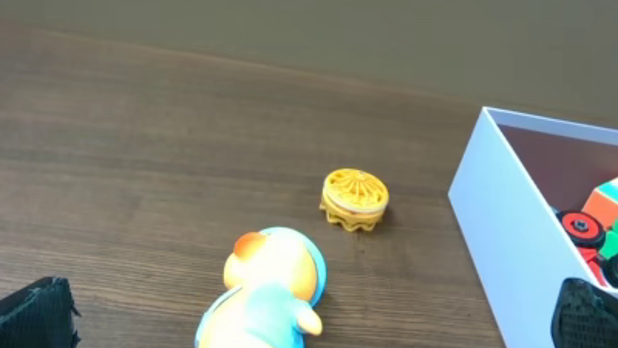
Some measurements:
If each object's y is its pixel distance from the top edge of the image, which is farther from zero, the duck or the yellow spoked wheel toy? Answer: The duck
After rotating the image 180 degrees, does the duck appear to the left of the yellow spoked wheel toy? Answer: No
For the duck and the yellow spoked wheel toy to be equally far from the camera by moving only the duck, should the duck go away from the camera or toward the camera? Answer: Away from the camera
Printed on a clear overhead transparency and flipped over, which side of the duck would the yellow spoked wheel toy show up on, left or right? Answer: Left
